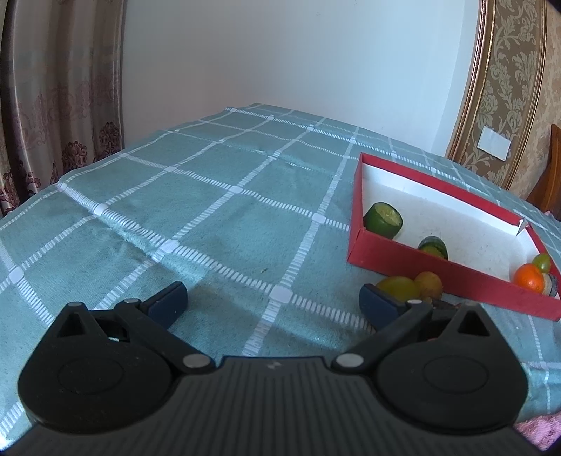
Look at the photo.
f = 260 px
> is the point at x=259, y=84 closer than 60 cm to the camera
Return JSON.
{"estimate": false}
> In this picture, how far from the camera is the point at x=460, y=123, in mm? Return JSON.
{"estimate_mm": 671}
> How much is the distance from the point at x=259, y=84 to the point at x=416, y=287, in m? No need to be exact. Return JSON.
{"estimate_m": 0.82}
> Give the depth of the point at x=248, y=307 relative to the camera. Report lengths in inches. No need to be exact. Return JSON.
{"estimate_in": 6}
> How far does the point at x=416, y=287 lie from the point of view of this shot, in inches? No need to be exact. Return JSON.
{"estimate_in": 6}
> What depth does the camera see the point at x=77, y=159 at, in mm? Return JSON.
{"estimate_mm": 709}
